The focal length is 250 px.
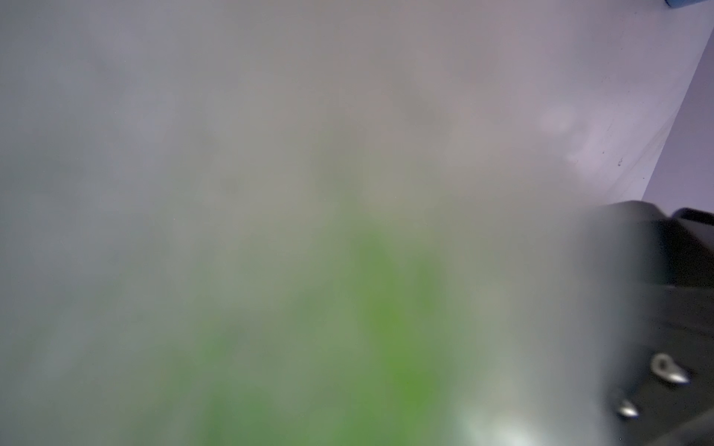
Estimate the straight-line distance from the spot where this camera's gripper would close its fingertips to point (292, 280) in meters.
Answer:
0.04

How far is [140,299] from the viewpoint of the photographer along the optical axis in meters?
0.08

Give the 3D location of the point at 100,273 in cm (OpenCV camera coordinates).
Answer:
(-7.5, 1.5, 7.4)

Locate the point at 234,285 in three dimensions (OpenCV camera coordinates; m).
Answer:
(-0.045, 0.024, 0.097)

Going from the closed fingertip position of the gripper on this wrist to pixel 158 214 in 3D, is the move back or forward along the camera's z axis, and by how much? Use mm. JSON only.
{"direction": "back", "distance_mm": 18}

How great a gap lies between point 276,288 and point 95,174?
6.7 cm

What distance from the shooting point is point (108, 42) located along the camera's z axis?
0.200 ft

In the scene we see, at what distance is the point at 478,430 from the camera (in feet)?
0.70

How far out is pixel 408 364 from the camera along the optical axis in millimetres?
182

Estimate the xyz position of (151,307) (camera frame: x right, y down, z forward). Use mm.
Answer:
(-68, 28, 84)

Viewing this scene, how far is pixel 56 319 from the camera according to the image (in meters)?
0.07

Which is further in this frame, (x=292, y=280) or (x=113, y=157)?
(x=292, y=280)

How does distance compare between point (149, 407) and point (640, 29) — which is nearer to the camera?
point (149, 407)

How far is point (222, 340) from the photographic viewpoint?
101 millimetres

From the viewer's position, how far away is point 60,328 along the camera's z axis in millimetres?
74

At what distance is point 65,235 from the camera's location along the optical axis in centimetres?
6.8

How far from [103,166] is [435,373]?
0.744ft

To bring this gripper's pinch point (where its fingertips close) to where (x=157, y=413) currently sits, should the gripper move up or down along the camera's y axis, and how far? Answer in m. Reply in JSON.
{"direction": "down", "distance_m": 0.020}

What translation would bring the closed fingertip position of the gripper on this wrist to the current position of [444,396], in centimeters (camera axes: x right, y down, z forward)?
(7.5, 8.4, 10.8)

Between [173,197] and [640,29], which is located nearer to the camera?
[173,197]

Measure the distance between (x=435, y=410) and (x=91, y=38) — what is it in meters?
0.12

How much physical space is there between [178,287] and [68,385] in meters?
0.04

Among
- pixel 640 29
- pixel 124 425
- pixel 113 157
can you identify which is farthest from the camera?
pixel 640 29

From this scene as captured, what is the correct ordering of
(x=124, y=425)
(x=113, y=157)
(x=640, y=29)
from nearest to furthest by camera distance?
(x=113, y=157) < (x=124, y=425) < (x=640, y=29)

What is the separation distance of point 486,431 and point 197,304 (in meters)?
0.26

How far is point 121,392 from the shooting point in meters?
0.09

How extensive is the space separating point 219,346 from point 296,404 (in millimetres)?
61
